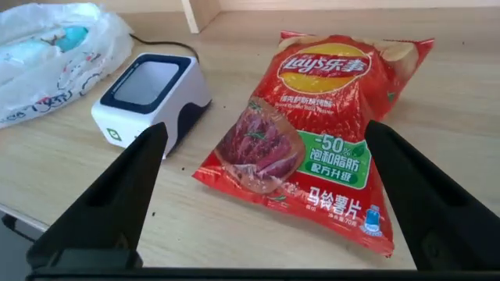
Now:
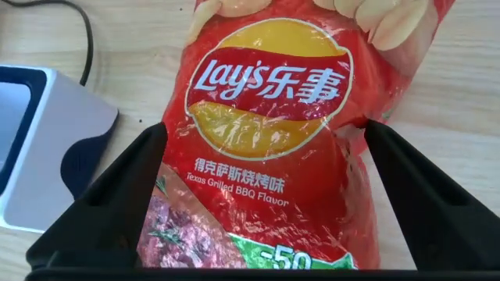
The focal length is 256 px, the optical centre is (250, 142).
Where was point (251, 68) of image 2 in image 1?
[317, 60]
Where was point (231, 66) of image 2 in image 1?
[305, 59]
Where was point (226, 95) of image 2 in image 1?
[302, 70]
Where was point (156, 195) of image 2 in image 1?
[254, 113]
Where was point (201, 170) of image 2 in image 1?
[284, 100]
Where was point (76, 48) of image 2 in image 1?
hidden
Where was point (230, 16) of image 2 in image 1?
[303, 43]
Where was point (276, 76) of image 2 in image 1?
[331, 63]
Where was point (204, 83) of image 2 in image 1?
[289, 66]
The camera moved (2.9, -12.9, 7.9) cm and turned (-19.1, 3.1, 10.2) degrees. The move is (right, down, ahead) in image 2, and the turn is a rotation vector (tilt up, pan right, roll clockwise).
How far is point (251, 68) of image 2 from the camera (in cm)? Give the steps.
In image 1: (317, 60)
Lens distortion: small
With the camera's turn undone = (317, 60) rotated by (19.1, -3.1, -10.2) degrees = (287, -60)
Parallax in y = -60 - 68 = -128 px
Pixels from centre = -60 - 142 = -202 px
Depth = (focal length * move down - pixels from centre * move ahead) / parallax = (256 * (-12.9) - (-202) * 7.9) / (-128) = (-3302.4 - (-1595.8)) / (-128) = -1706.6 / (-128) = 13.3 cm
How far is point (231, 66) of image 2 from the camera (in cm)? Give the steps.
In image 1: (305, 59)
Lens distortion: small
With the camera's turn undone = (305, 59) rotated by (19.1, -3.1, -10.2) degrees = (273, -59)
Parallax in y = -59 - 66 = -125 px
Pixels from centre = -59 - 142 = -201 px
Depth = (focal length * move down - pixels from centre * move ahead) / parallax = (256 * (-12.9) - (-201) * 7.9) / (-125) = (-3302.4 - (-1587.9)) / (-125) = -1714.5 / (-125) = 13.7 cm
